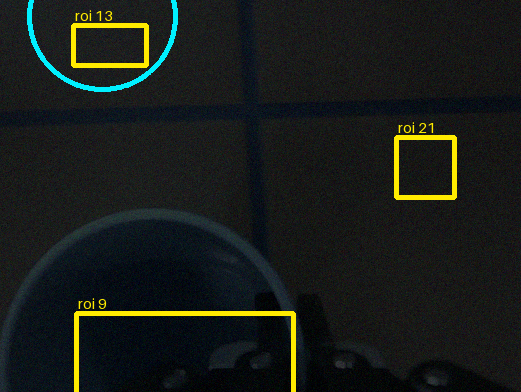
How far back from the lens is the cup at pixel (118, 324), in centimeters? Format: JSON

{"value_cm": 20.7}

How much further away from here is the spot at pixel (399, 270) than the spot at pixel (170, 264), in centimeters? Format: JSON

{"value_cm": 8.8}

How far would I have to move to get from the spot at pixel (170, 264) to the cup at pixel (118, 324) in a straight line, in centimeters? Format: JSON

{"value_cm": 3.4}

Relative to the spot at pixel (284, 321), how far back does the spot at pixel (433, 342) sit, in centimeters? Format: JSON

{"value_cm": 16.6}

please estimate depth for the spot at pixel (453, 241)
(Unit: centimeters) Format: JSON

{"value_cm": 31.0}

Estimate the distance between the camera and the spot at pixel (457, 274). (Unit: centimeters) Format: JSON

{"value_cm": 31.0}

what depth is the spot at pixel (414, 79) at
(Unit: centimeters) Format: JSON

{"value_cm": 31.0}

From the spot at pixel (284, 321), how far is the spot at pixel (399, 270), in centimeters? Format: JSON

{"value_cm": 18.5}

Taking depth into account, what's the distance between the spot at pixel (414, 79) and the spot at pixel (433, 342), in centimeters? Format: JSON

{"value_cm": 16.3}

